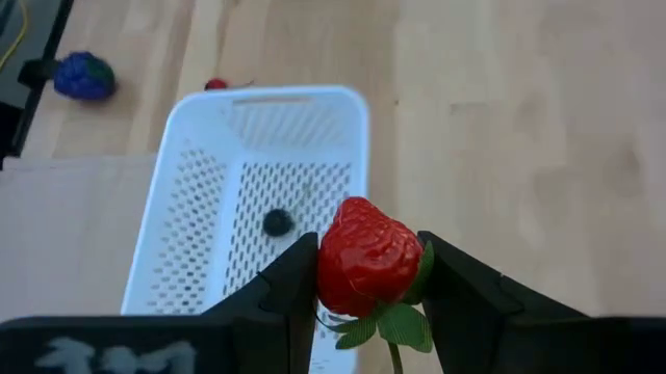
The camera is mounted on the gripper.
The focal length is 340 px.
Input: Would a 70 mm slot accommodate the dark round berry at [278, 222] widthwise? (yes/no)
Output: Yes
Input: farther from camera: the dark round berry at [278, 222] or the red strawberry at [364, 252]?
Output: dark round berry
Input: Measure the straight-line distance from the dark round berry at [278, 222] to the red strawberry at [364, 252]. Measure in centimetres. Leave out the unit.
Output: 21.3
